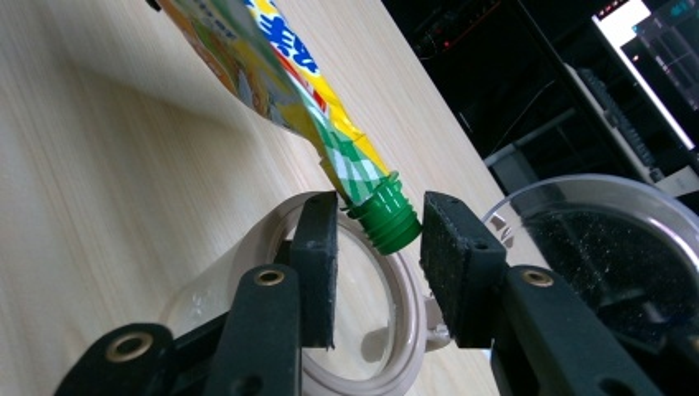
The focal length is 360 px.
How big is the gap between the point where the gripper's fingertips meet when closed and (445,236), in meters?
0.03

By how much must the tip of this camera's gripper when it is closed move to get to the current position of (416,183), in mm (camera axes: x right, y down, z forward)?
(65, -25, 277)

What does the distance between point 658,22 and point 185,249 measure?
71.22 inches

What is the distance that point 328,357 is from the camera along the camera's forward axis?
0.718 feet

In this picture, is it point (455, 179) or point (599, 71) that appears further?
point (599, 71)

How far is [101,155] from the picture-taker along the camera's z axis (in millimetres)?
188

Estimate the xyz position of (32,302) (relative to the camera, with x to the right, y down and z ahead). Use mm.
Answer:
(-127, 42, 143)

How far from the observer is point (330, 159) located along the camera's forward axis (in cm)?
11.0

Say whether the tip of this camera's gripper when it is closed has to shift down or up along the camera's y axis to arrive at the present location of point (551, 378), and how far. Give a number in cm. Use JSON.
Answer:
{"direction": "down", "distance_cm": 1.8}

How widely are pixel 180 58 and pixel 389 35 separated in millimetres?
386

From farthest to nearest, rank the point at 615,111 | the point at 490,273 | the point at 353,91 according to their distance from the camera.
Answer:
1. the point at 615,111
2. the point at 353,91
3. the point at 490,273

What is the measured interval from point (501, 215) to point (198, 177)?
0.17 m

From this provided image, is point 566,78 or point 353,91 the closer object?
point 353,91

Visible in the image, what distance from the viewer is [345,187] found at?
107 millimetres

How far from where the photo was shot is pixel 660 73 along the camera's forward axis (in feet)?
4.43

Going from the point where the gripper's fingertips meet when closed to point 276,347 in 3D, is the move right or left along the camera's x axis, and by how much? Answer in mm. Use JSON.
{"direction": "left", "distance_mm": 20}

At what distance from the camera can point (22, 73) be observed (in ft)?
0.60

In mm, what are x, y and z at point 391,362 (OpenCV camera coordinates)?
(16, 61, 132)

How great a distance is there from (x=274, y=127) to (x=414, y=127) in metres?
0.22

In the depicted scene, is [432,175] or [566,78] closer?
[432,175]

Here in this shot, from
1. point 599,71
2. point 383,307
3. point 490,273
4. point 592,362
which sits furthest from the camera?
point 599,71

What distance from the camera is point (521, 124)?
1.77m

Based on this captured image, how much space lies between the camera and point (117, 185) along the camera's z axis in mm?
186

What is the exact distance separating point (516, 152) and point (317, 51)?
1469 millimetres

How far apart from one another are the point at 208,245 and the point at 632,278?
0.20 m

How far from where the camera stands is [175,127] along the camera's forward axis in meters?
0.23

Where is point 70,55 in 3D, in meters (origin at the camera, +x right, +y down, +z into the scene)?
(-0.159, -0.082, 0.203)
